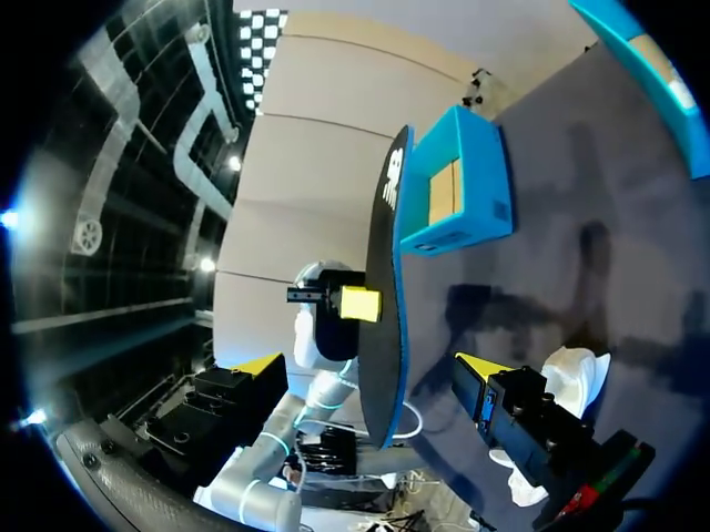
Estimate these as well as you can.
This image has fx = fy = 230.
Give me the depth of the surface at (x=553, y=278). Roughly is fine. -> about 31 centimetres
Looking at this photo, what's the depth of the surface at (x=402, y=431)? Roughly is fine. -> about 69 centimetres
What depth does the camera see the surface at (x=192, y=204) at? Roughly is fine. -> about 384 centimetres
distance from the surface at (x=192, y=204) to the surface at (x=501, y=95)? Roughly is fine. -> about 559 centimetres
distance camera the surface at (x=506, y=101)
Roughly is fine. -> about 125 centimetres
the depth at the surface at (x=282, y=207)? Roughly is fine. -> about 183 centimetres
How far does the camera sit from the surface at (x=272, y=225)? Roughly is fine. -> about 179 centimetres
